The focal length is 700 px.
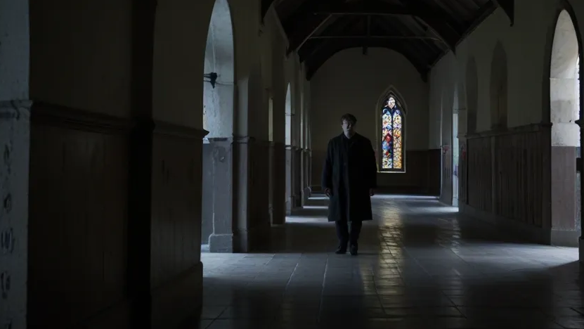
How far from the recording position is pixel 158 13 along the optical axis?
13.9 feet

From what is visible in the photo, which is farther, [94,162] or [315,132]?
[315,132]

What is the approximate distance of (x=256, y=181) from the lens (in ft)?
31.2

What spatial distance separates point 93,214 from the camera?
348 cm

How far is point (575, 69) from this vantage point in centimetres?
908

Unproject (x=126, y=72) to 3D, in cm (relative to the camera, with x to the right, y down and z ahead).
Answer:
(-94, -52, 397)

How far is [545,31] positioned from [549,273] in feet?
12.3

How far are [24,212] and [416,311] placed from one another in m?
3.06

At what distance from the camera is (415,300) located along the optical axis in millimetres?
5371

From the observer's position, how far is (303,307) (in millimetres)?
5110

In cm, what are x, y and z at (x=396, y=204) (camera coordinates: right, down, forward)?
(262, 99, 1762)

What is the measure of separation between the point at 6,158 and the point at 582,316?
388 cm

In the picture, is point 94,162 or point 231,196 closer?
point 94,162

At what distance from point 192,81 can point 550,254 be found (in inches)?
201

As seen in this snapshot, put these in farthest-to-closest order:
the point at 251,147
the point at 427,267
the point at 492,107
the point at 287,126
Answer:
the point at 287,126 > the point at 492,107 > the point at 251,147 > the point at 427,267

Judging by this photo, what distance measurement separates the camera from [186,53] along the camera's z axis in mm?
4999

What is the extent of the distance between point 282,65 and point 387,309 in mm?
9038

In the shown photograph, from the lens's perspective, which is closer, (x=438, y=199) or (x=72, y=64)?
(x=72, y=64)

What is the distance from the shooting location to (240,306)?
5.17 m

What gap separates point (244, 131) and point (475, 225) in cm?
540

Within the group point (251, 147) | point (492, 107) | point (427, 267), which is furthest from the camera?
point (492, 107)

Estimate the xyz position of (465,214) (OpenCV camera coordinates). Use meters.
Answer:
(3.56, 1.02, 14.44)

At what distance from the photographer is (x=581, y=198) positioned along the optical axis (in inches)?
310
